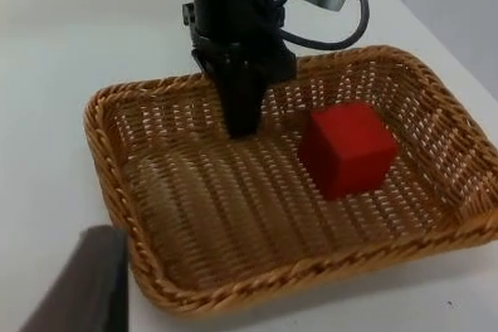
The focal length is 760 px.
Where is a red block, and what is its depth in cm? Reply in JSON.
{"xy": [347, 150], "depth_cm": 60.0}
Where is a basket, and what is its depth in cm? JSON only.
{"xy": [230, 225], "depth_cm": 59.0}
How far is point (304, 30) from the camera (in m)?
0.831
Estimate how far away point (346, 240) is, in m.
0.600
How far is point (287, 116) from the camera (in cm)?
66.8
